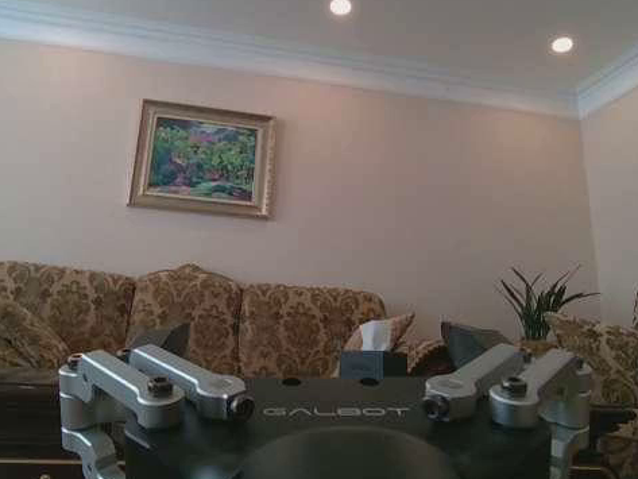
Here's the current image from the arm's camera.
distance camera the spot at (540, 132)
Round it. 361 centimetres
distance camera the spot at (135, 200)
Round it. 282 centimetres
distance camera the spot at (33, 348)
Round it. 186 centimetres
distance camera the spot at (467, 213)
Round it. 331 centimetres
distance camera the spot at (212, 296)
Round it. 256 centimetres
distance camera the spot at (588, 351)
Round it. 173 centimetres
